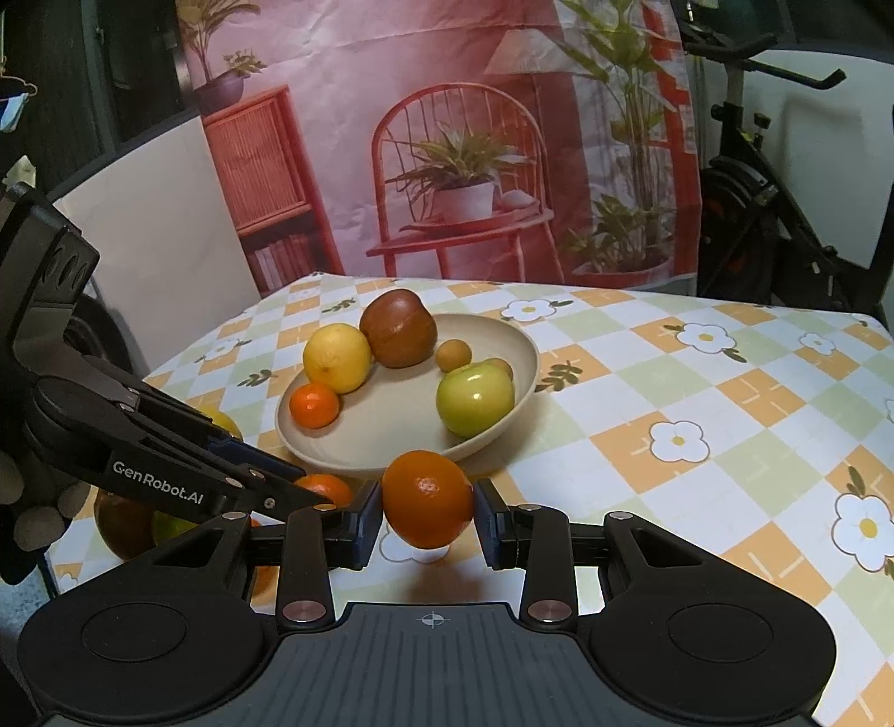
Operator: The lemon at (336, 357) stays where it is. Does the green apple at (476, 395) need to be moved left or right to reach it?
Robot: Left
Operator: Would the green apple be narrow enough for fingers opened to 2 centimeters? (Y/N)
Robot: N
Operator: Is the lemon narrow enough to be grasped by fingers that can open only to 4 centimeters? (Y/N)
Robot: N
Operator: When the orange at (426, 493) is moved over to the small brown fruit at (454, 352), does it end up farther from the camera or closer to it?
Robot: Farther
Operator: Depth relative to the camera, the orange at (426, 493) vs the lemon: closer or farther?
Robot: Closer
